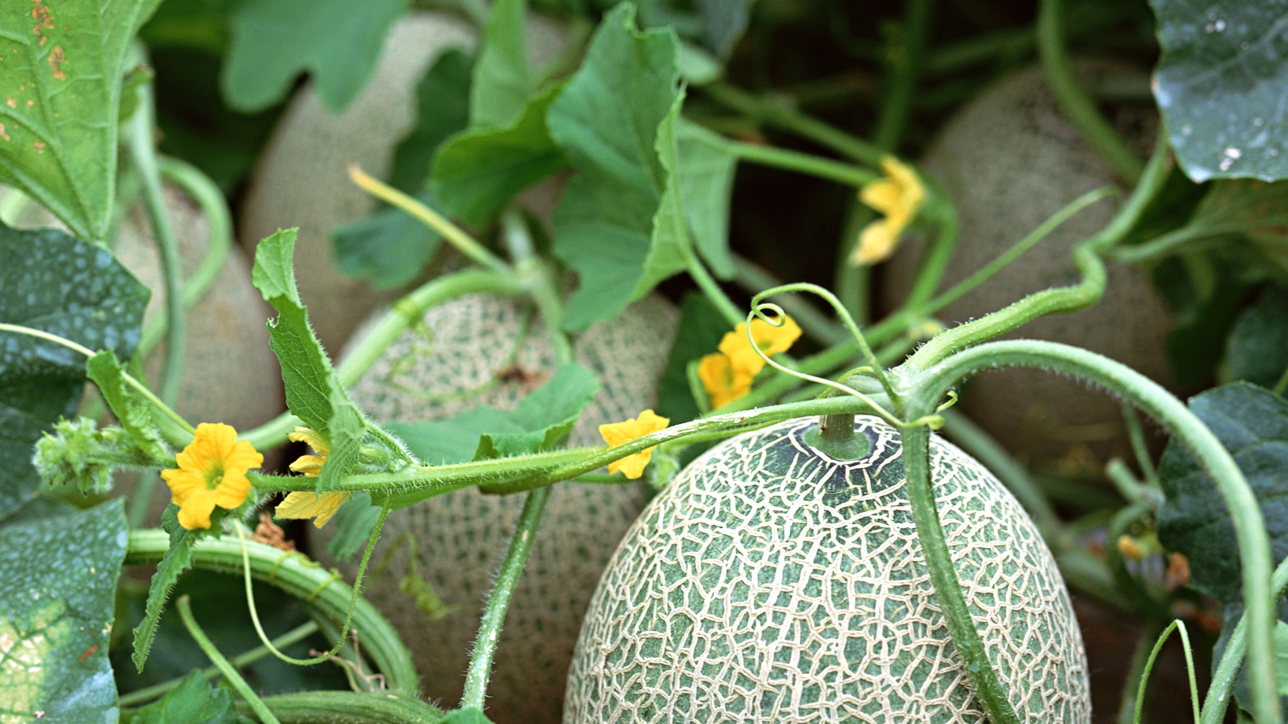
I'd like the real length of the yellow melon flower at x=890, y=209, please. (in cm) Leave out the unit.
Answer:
3.7
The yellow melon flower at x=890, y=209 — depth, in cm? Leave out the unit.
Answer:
66.4
